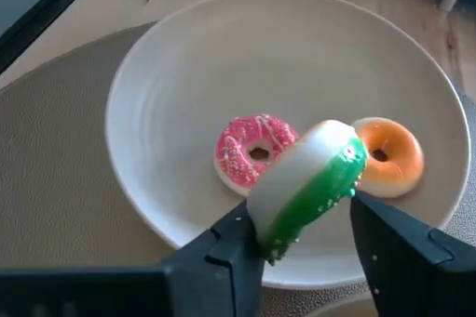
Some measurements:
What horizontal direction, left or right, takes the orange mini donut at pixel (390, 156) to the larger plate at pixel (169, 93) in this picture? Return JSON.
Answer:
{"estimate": "left"}
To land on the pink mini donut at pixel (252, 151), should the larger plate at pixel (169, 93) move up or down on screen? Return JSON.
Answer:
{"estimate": "down"}
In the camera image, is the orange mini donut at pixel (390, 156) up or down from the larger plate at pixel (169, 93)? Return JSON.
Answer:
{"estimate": "down"}
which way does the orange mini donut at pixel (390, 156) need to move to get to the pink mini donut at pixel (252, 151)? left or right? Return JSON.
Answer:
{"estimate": "left"}
